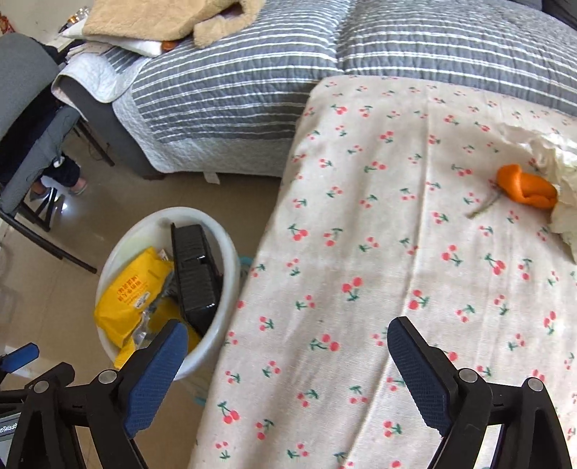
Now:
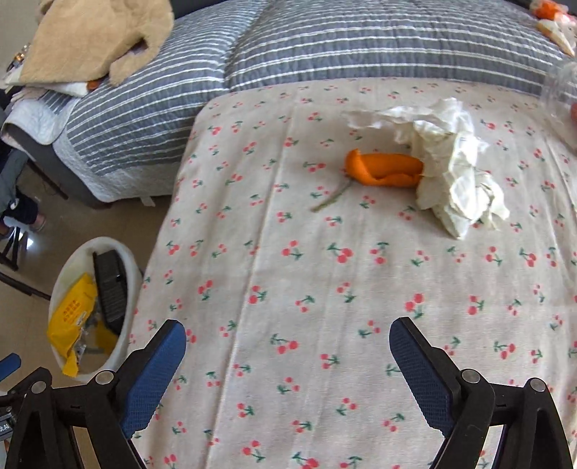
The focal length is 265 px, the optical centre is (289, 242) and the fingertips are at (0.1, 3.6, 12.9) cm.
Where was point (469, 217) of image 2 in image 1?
out of view
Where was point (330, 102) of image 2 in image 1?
[463, 109]
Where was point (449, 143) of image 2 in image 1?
out of view
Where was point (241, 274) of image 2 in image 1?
[399, 274]
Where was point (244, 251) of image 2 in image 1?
[401, 249]
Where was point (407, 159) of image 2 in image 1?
[545, 182]
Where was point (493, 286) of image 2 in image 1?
out of view
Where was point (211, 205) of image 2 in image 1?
[348, 191]
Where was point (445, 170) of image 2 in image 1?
out of view
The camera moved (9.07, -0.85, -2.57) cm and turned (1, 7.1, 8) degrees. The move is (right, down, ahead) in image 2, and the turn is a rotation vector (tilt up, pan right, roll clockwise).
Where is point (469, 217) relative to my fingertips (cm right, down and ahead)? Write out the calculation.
Same point in image 1: out of view, so can't triangulate
Depth ~ 14.7 cm
Right of the camera ~ 12.1 cm
Down from the camera ~ -1.6 cm
Offset = (right, down, depth) - fingertips = (12.1, -1.6, 14.7) - (0.1, 3.6, 12.9) = (12.0, -5.2, 1.8) cm
Would the fingertips close on that exact spot? no
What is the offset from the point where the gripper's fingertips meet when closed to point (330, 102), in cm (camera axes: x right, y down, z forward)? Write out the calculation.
Same point in image 1: (463, 109)
Lens distortion: too large to triangulate
Depth ~ 25.8 cm
Right of the camera ~ 4.5 cm
Down from the camera ~ -15.2 cm
Offset = (right, down, depth) - fingertips = (4.5, -15.2, 25.8) - (0.1, 3.6, 12.9) = (4.4, -18.8, 12.9) cm
Would the fingertips close on that exact spot? no
